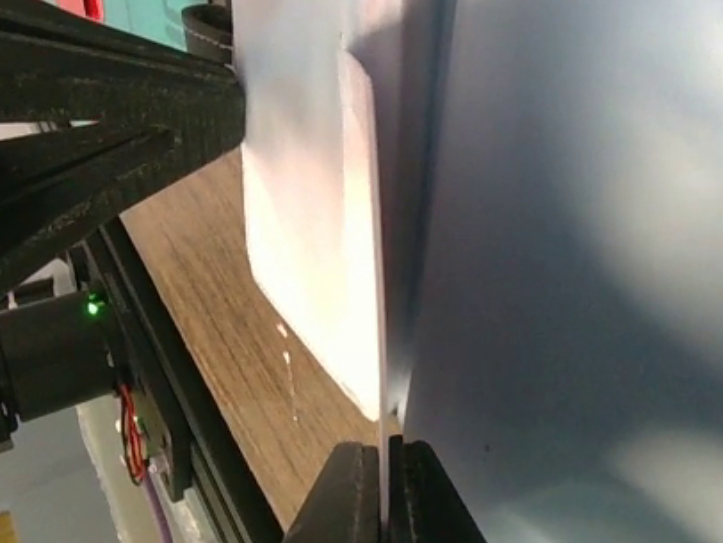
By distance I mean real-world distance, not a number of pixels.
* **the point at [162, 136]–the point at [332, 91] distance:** 2.0 inches
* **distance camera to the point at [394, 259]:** 4.1 inches
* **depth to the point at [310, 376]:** 7.4 inches
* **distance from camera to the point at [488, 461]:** 3.9 inches
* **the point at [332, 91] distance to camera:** 4.2 inches
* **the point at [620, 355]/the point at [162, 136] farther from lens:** the point at [162, 136]
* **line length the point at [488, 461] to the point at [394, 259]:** 1.2 inches
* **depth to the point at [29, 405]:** 14.4 inches
